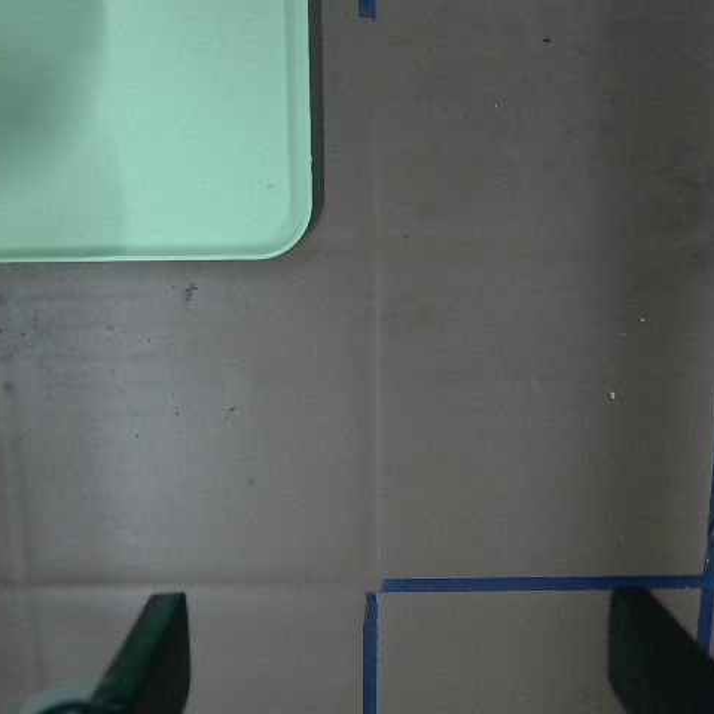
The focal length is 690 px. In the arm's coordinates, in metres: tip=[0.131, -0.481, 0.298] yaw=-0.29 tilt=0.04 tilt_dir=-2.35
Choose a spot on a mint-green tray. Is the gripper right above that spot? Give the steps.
Mint-green tray: at (107, 130)
Going straight down, the gripper lands at: (371, 388)
Gap right in the image ≈ -0.161 m
Gap up in the image ≈ 0.167 m
Image right, in the arm's axes = (cos(yaw), sin(yaw)) = (cos(-0.29), sin(-0.29)) = (0.958, -0.286)
Image up, in the arm's axes = (-sin(yaw), cos(yaw)) = (0.286, 0.958)
Move = gap right × image right + gap up × image up = -0.161 × (0.958, -0.286) + 0.167 × (0.286, 0.958) = (-0.106, 0.206) m
Goal = tip + move = (0.131, -0.481) + (-0.106, 0.206) = (0.025, -0.275) m
Distance to move = √((-0.106)² + 0.206²) = 0.232 m
Lined up (within 0.02 m)? 0.232 ≥ 0.02, so no
